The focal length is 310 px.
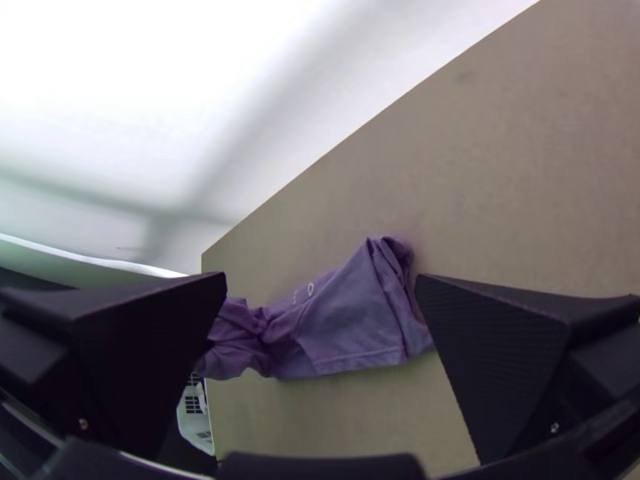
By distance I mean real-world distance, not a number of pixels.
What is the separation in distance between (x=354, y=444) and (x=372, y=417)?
0.212 feet

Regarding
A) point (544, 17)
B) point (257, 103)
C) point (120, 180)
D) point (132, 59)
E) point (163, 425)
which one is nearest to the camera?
point (163, 425)

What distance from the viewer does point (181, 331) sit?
0.249 feet

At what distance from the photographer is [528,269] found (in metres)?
0.26

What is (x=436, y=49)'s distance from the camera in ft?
1.38

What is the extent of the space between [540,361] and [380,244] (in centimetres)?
31.9

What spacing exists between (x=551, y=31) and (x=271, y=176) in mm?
648

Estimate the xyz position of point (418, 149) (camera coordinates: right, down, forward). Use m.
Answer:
(0.136, -0.122, 0.393)

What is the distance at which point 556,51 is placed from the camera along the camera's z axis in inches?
9.17

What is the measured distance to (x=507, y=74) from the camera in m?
0.29

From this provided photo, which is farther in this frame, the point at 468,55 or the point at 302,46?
the point at 302,46

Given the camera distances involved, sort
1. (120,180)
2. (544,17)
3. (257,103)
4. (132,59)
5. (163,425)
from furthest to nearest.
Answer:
(120,180) → (257,103) → (132,59) → (544,17) → (163,425)

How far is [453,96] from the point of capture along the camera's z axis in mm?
354

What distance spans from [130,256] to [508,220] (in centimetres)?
121.7

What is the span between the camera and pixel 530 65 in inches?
10.39

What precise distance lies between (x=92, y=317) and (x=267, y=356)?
508 millimetres

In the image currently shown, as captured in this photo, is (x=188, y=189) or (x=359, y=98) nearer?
(x=359, y=98)

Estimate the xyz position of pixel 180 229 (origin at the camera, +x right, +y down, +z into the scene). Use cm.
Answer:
(-44.4, -2.4, 90.8)

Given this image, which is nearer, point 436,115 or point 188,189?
point 436,115

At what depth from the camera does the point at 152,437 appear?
60mm

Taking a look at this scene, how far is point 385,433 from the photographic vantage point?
0.35 m

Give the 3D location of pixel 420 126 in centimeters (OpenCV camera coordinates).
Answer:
(14.2, -15.7, 39.3)

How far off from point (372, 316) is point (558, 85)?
367 mm
